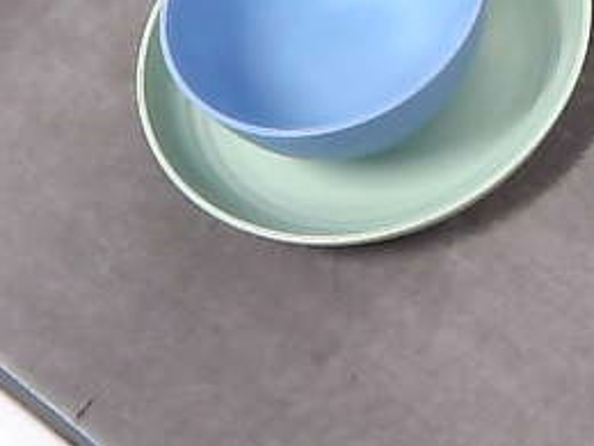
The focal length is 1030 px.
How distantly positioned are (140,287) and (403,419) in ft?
0.440

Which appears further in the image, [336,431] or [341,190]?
[341,190]

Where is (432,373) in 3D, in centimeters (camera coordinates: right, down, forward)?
(5.2, 5.8, 39.1)

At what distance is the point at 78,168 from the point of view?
493 mm

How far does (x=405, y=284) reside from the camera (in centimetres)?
41.2

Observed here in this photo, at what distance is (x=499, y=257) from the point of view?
0.405m

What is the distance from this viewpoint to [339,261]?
0.428 m

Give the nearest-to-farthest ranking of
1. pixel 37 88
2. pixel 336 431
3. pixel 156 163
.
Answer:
pixel 336 431
pixel 156 163
pixel 37 88

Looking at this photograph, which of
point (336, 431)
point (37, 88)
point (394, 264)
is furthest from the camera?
point (37, 88)

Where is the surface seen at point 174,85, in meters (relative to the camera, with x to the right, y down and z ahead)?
(-0.056, -0.063, 0.495)

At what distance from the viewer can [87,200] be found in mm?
483

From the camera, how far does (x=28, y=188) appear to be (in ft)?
1.629

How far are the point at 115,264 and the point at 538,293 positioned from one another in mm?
186

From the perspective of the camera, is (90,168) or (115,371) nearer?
(115,371)

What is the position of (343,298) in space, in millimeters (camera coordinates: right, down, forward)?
(19, 31, 419)

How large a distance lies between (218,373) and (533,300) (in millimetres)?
131

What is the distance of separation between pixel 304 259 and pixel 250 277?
0.081ft

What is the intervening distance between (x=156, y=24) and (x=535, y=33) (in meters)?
0.176

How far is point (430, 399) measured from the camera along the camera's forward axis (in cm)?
38.6

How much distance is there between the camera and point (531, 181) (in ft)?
1.363

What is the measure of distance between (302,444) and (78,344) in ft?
0.371

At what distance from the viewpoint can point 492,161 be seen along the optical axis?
417 mm

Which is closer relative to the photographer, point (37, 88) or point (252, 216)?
point (252, 216)
